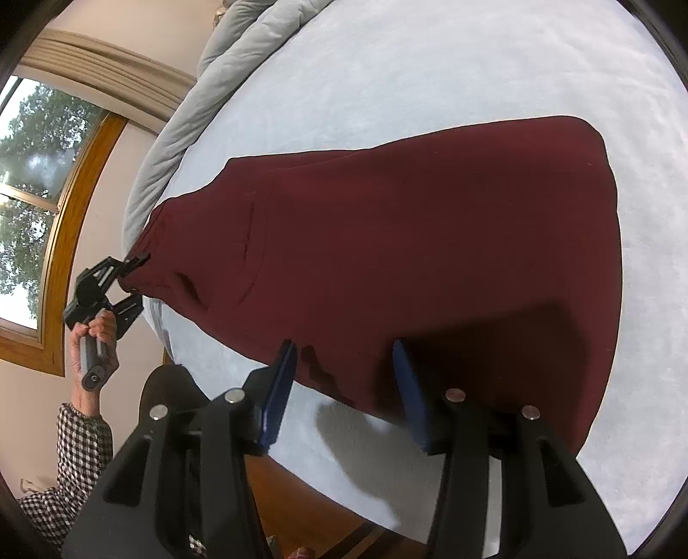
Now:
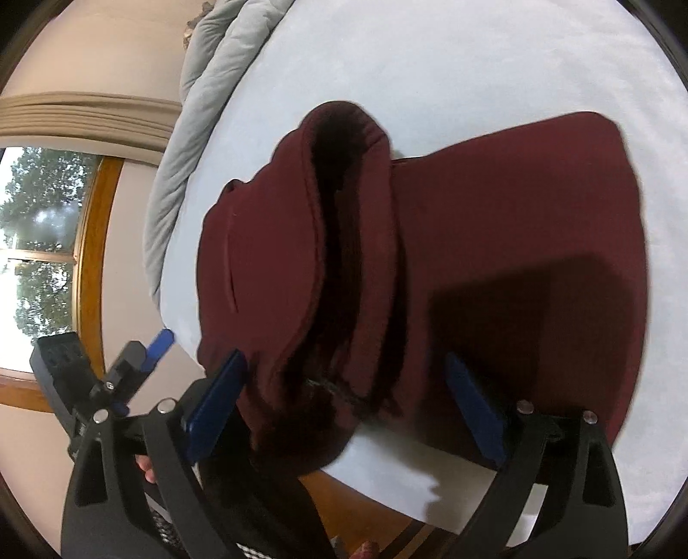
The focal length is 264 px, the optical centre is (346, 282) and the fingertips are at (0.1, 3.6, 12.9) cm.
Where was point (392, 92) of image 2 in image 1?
[407, 95]
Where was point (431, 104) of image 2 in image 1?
[444, 110]
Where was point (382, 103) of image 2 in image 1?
[395, 103]
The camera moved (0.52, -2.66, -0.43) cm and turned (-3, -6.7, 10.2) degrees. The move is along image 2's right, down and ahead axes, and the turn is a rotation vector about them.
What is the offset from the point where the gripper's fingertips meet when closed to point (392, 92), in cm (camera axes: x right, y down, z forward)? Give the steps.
Same point in image 1: (407, 95)
Lens distortion: too large to triangulate
Depth: about 18.2 cm
Right of the camera: about 4.0 cm
Down from the camera: about -16.4 cm
From the fingertips = (right, down, depth) - fingertips = (4.0, -16.4, 18.2) - (0.1, 3.6, 12.9) = (3.9, -20.0, 5.3) cm
Between the fingers? no
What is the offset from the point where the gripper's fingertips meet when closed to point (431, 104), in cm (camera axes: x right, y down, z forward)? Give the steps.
Same point in image 1: (444, 110)
Lens distortion: too large to triangulate
Depth: about 15.4 cm
Right of the camera: about 6.2 cm
Down from the camera: about -13.0 cm
From the fingertips = (right, down, depth) - fingertips = (6.2, -13.0, 15.4) - (0.1, 3.6, 12.9) = (6.1, -16.6, 2.5) cm
Between the fingers? no
